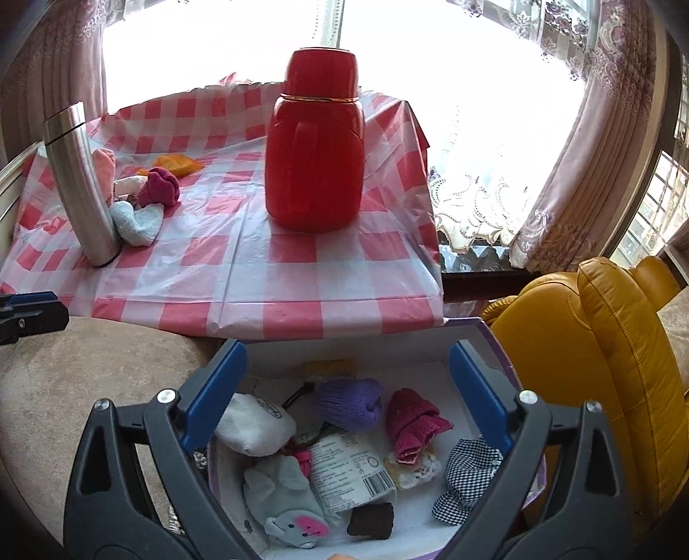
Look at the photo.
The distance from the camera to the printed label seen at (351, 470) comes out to 22 cm.
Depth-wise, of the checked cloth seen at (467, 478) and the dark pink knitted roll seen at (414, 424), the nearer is the checked cloth.
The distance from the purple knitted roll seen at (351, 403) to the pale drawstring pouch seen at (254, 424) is 11 cm.
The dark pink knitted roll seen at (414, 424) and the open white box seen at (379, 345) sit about 11 cm from each other.
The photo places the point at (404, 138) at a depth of 36 cm.
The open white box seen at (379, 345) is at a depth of 30 cm.
